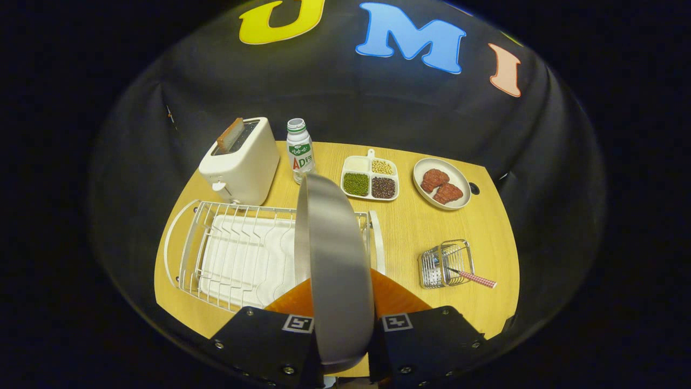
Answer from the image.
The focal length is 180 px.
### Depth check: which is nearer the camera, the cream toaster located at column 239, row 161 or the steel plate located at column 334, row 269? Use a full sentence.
Of the cream toaster located at column 239, row 161 and the steel plate located at column 334, row 269, the shallower in depth is the steel plate.

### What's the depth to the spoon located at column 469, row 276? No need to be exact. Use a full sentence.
The spoon located at column 469, row 276 appears at a camera distance of 9 inches.

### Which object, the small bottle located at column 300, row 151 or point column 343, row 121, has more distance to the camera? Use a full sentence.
Of the small bottle located at column 300, row 151 and point column 343, row 121, the one sitting further away is point column 343, row 121.

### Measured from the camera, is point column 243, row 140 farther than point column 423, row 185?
No

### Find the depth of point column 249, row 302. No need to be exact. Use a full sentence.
Point column 249, row 302 lies at roughly 10 inches from the camera.

